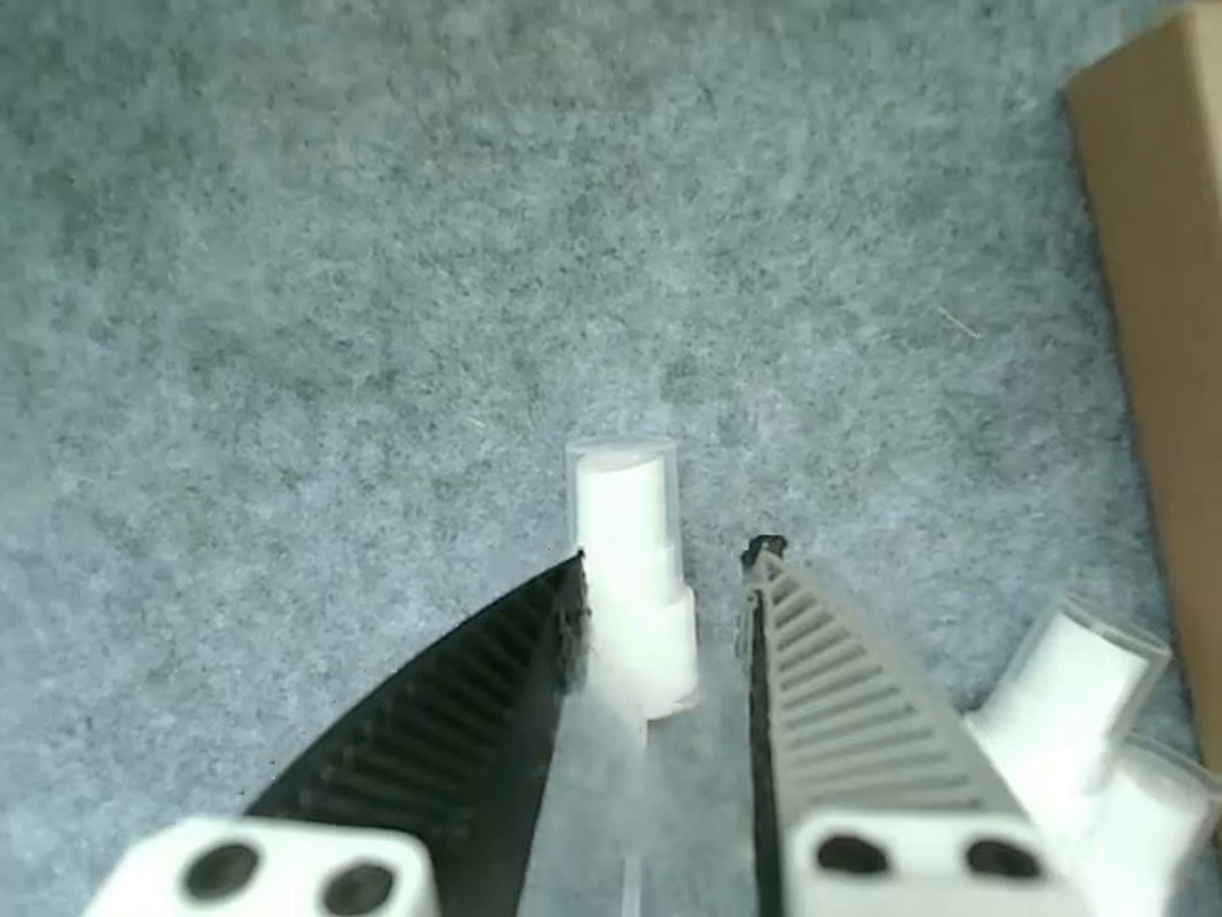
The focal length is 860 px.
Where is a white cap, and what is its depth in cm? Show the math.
Pixel: (621, 478)
Edges: (587, 583), (680, 571)
Apparent size = sqrt((680 - 587)^2 + (583 - 571)^2) = 94 px
Actual size: about 1.4 cm
Depth = focal length * actual size / apparent size = 860 * 1.4 / 94 = 12.8 cm
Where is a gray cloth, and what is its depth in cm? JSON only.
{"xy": [340, 253], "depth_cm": 14.6}
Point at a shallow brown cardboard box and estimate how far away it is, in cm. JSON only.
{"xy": [1148, 104], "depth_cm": 10.0}
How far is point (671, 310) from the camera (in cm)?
14.0
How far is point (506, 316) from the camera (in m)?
0.144
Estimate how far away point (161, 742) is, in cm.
17.3
